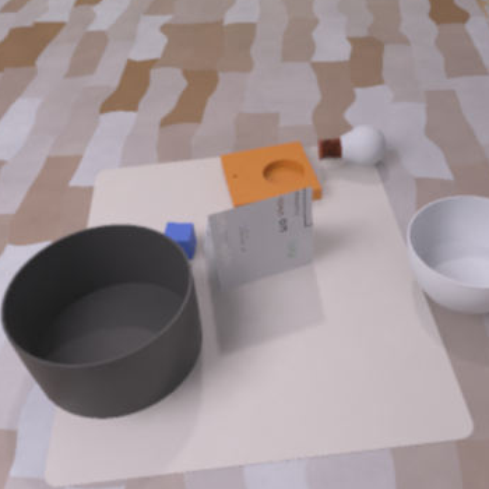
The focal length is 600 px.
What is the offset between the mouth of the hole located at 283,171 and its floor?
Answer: around 0.012 m
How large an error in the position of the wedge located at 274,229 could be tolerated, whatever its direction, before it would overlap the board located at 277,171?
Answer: around 0.029 m
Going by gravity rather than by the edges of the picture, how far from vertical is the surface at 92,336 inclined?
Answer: around 90 deg
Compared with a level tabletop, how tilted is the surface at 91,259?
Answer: around 88 deg
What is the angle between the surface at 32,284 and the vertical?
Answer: around 1 deg
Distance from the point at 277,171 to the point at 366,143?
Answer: around 0.111 m
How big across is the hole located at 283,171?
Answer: around 0.050 m
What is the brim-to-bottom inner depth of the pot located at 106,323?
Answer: around 0.076 m
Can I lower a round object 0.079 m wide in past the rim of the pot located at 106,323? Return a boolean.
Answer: true
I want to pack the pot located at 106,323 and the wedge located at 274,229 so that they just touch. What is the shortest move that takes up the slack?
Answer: around 0.030 m
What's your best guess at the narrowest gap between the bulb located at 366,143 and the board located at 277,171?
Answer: around 0.013 m
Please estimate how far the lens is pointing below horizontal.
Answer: around 43 deg
